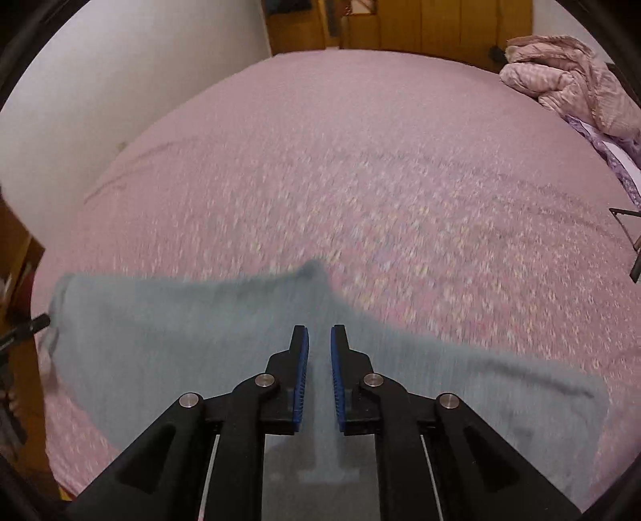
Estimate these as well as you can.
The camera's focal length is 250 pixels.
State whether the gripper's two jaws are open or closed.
Slightly open
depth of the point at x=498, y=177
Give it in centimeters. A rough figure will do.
Estimated at 25 centimetres.
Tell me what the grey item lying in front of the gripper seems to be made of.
It seems to be made of soft fabric.
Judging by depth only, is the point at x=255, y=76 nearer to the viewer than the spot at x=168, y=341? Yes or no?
No.
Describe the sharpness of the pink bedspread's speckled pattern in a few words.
Slightly soft and smeared
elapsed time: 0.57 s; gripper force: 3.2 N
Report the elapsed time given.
The elapsed time is 0.57 s.
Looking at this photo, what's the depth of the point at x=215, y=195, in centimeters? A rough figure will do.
I'd say 26 centimetres.
